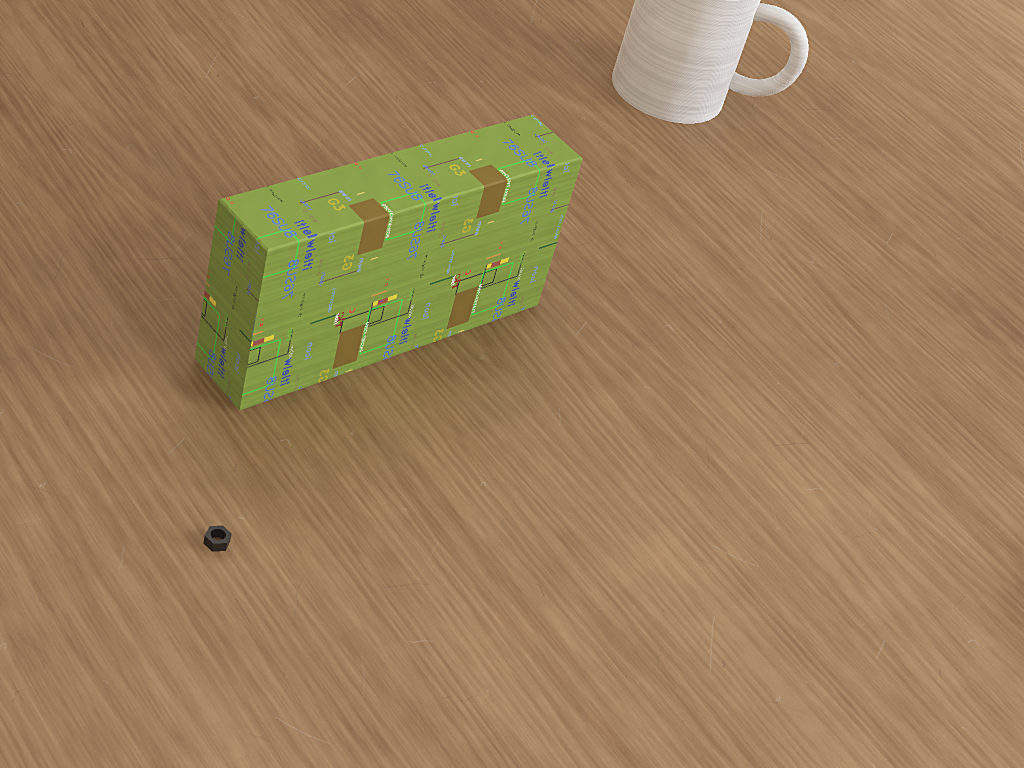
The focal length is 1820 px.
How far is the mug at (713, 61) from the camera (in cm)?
105.0
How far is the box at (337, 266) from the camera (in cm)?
85.0
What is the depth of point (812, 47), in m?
1.164
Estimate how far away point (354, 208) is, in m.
0.775
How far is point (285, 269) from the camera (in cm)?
75.7
